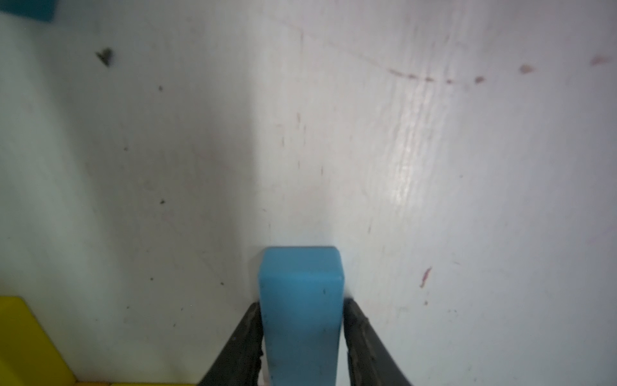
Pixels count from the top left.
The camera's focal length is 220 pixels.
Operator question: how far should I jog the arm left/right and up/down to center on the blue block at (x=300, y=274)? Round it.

Left: 0 centimetres / up: 3 centimetres.

